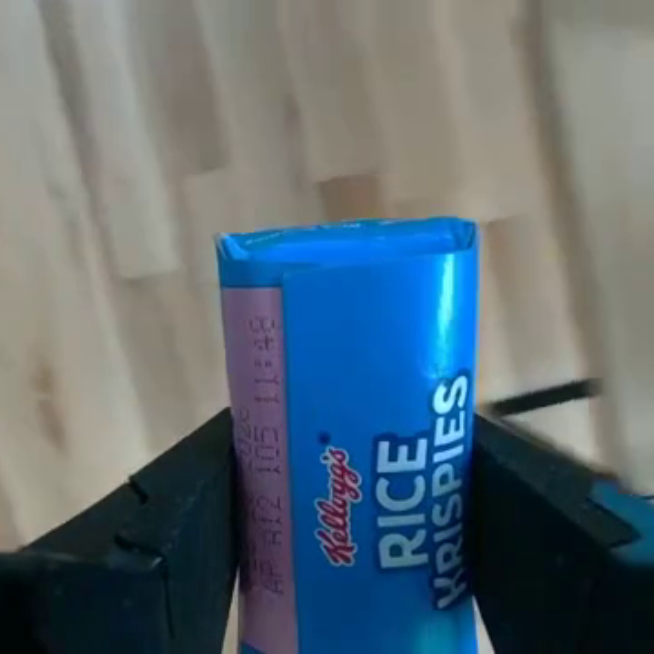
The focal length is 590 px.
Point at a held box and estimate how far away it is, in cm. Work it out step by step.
Pixel: (360, 436)
Opposite edges: (233, 435), (473, 435)
Size in the image = 473 - 233 = 240 px
Actual size ≈ 3.3 cm
Depth = focal length * actual size / size in the image = 590 * 3.3 / 240 = 8.1 cm
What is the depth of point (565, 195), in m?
0.21
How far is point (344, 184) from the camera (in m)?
0.35
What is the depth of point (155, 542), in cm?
6.1
